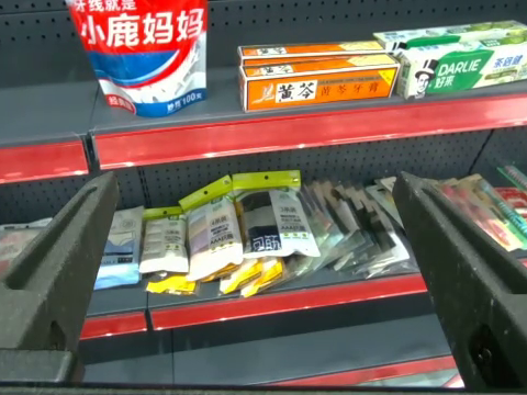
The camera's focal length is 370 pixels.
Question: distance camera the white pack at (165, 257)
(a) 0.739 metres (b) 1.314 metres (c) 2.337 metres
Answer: (a) 0.739 metres

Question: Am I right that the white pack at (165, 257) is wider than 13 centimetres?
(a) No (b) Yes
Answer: (a) No

